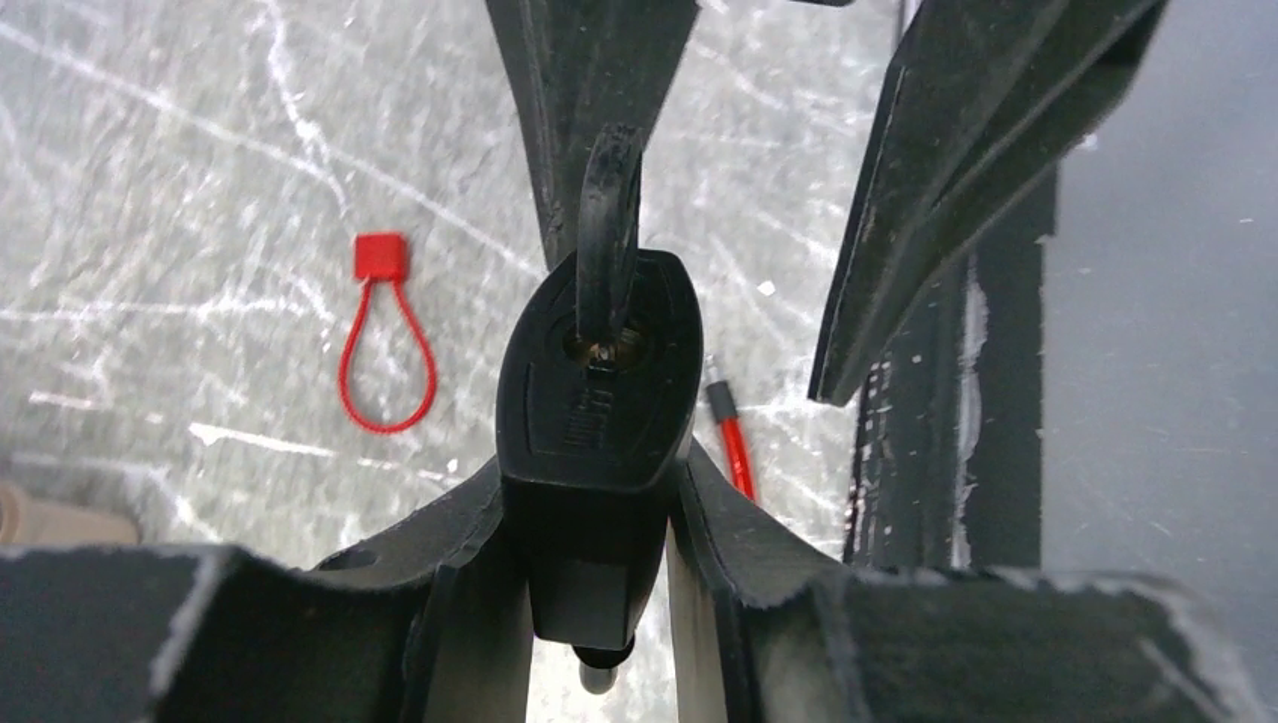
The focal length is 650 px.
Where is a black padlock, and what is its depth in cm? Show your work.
Location: (597, 402)
Opposite edges: (497, 438), (681, 464)
Apparent size = sqrt((681 - 497)^2 + (464 - 438)^2) = 186 px
Physical size: about 2.4 cm
Distance from the camera = focal length * physical size / apparent size = 650 * 2.4 / 186 = 8.4 cm
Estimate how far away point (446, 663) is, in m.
0.065
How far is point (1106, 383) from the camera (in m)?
0.441
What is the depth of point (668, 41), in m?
0.148
